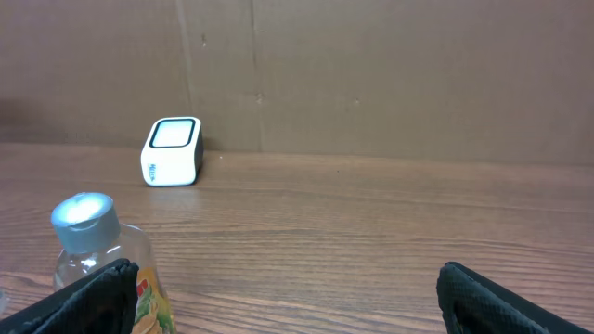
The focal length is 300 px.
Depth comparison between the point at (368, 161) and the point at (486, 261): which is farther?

The point at (368, 161).

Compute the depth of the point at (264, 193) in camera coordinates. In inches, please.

19.6 inches.

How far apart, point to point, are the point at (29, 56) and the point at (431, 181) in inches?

34.2 inches.

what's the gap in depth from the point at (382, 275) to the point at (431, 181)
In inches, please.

7.5 inches.

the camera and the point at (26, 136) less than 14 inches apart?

No.

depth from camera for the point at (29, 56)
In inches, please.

25.6 inches.

